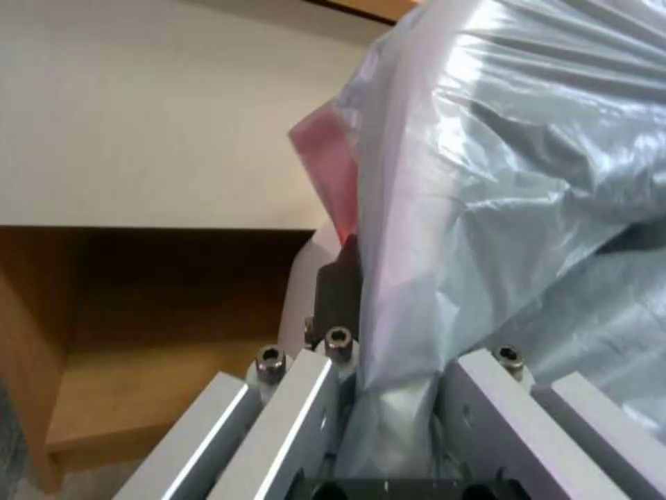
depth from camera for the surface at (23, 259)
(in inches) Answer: ~11.6 in.
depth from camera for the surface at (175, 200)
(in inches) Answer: ~10.1 in.
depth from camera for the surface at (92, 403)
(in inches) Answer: ~15.5 in.
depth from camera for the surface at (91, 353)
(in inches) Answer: ~17.0 in.
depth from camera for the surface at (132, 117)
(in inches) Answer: ~8.6 in.
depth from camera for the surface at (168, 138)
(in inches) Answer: ~9.2 in.
